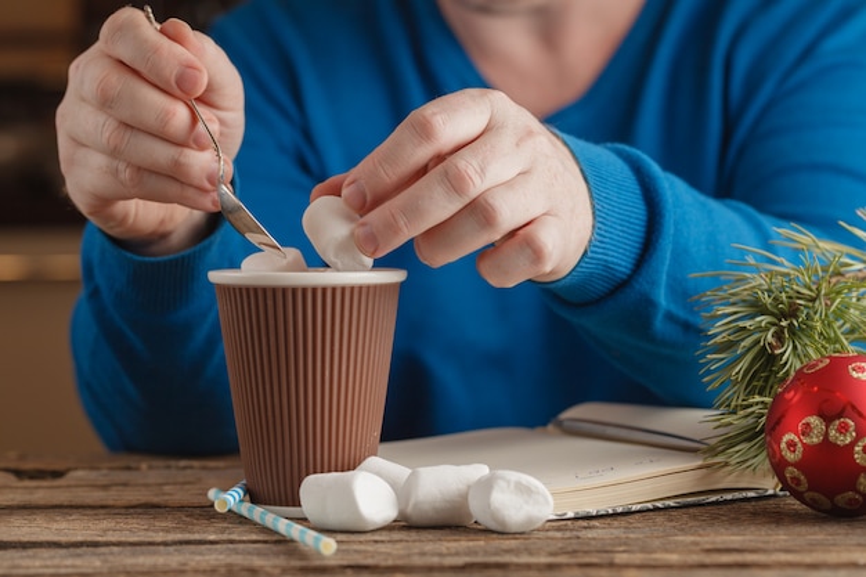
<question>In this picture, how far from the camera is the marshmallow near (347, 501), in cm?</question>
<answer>approximately 60.4 cm</answer>
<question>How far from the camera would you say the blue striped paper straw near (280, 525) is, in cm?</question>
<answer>approximately 60.4 cm</answer>
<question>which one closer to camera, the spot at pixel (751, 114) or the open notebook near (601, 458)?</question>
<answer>the open notebook near (601, 458)</answer>
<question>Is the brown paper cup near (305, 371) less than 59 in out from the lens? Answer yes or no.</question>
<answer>yes</answer>
